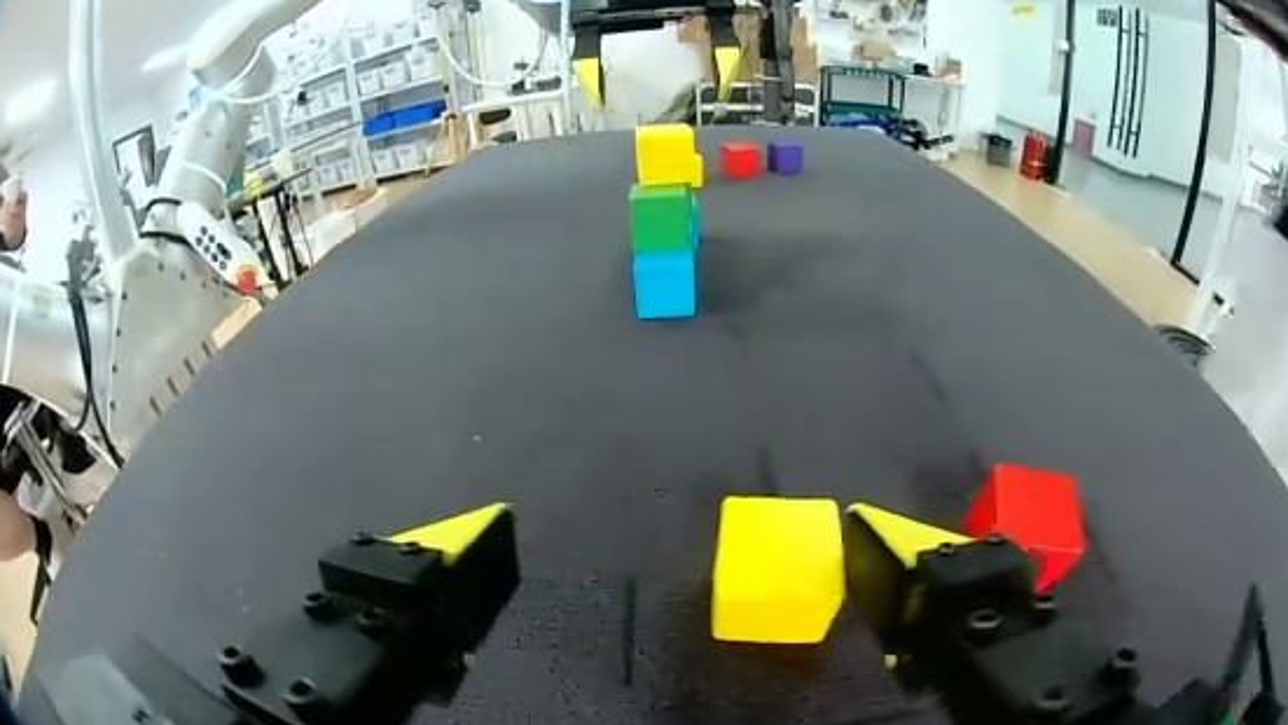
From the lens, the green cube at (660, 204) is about 24 cm away.
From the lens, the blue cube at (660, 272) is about 24 cm away.
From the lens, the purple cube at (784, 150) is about 49 cm away.
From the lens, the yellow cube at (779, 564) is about 10 cm away.
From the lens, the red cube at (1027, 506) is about 11 cm away.
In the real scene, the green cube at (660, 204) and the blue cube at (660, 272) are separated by 3 cm, point to point.
